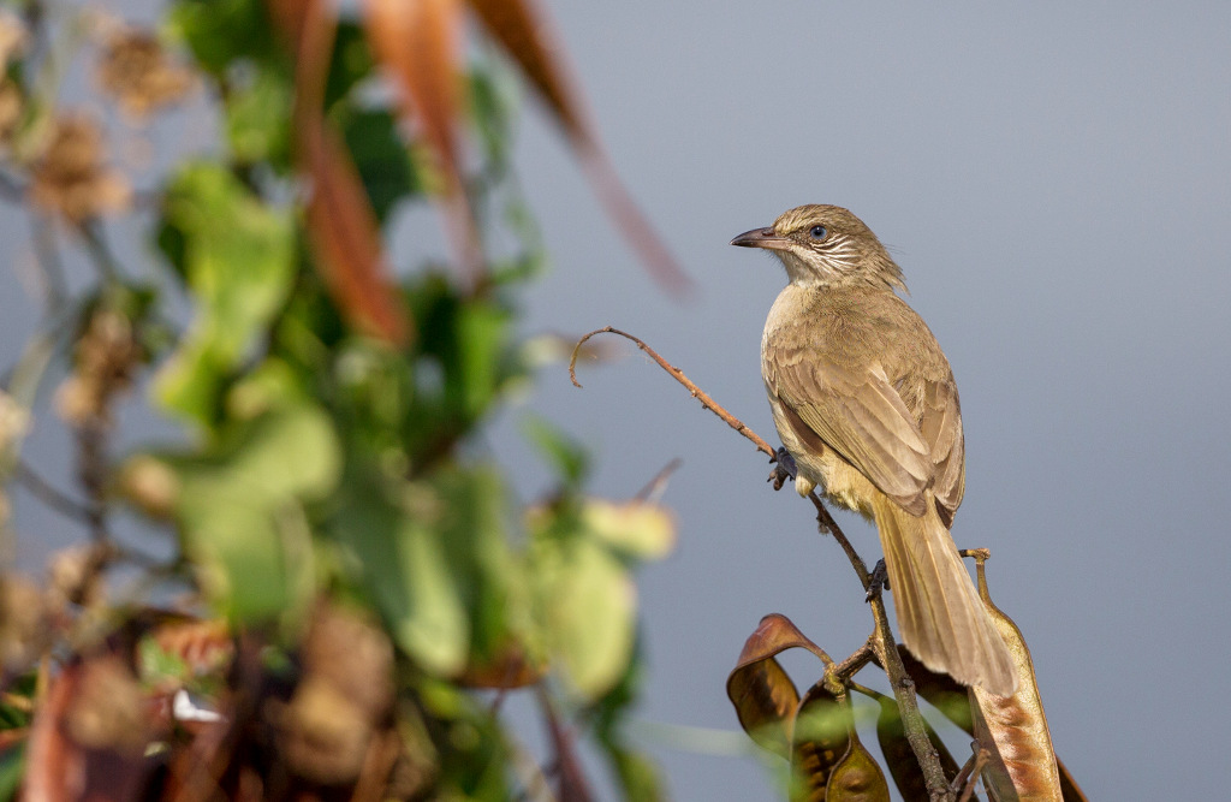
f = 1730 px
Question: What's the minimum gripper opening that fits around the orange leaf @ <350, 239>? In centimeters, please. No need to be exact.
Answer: 2 centimeters

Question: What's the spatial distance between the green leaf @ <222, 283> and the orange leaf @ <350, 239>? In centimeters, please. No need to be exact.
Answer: 6 centimeters

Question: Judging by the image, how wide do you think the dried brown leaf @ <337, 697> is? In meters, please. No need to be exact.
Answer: 0.04 meters

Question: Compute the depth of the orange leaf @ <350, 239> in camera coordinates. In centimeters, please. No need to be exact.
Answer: 56 centimeters

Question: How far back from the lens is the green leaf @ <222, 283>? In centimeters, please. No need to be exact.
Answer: 60 centimeters

